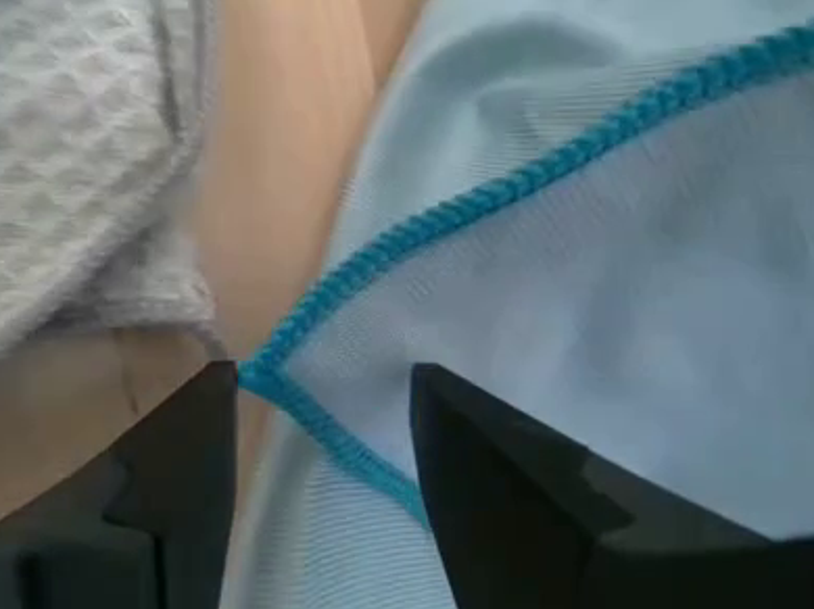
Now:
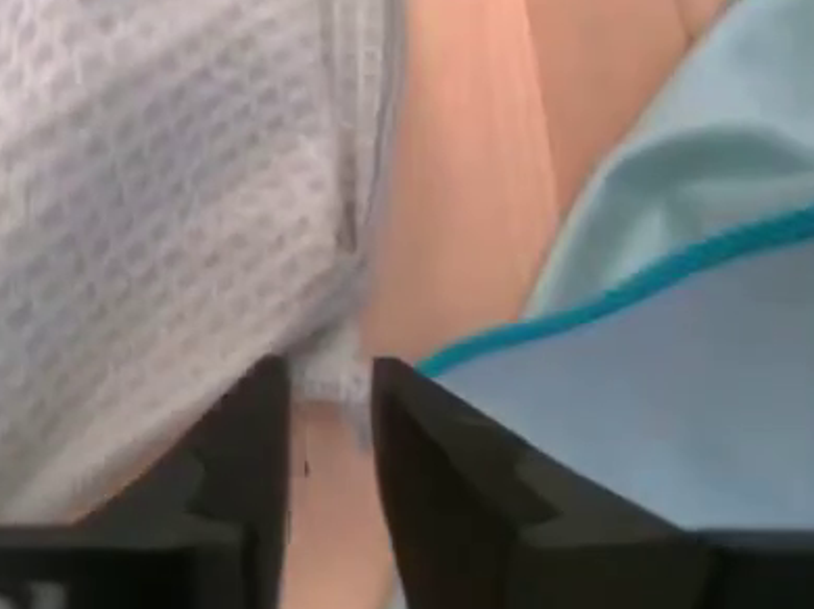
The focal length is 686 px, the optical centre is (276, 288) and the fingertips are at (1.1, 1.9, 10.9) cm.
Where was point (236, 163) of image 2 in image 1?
[18, 9]
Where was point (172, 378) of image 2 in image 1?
out of view
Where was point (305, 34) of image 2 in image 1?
out of view
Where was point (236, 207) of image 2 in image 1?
[22, 70]
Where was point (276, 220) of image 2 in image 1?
[78, 90]
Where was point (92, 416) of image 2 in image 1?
out of view
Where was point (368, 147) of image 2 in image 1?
[184, 10]
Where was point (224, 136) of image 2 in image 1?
out of view
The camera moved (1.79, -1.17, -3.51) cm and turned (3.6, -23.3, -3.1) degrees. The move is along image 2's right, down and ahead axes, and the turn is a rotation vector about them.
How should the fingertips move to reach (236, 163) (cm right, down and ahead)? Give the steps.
Same point in image 1: (18, 9)
Lens distortion: small
Corrected for the turn = (18, 9) rotated by (-3.6, 23.3, 3.1) degrees = (323, 68)
Disparity in y = 68 − 163 = -95 px
Pixels from centre = 68 − 288 = -220 px
Depth = (focal length × move down − pixels from centre × move ahead) ÷ disparity = (686 × (-1.17) − (-220) × (-3.51)) ÷ (-95) = (-802.62 − 772.2) ÷ (-95) = -1574.82 ÷ (-95) = 16.6 cm
Right of the camera = (x − centre x) × depth ÷ focal length = (236 − 276) × 16.6 ÷ 686 = -1.0 cm
Down from the camera = (y − centre y) × depth ÷ focal length = (163 − 288) × 16.6 ÷ 686 = -3.0 cm
Offset = (right, down, depth) − fingertips = (-1.0, -3.0, 16.6) − (1.1, 1.9, 10.9) = (-2.1, -4.9, 5.7) cm
Between the fingers? no
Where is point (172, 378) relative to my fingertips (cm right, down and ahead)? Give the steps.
Same point in image 1: out of view, so can't triangulate
Depth ≈ 15.7 cm
Right of the camera = (x − centre x) × depth ÷ focal length = (172 − 276) × 15.7 ÷ 686 = -2.4 cm
Down from the camera = (y − centre y) × depth ÷ focal length = (378 − 288) × 15.7 ÷ 686 = 2.1 cm
Offset = (right, down, depth) − fingertips = (-2.4, 2.1, 15.7) − (1.1, 1.9, 10.9) = (-3.5, 0.2, 4.8) cm
Between the fingers? no
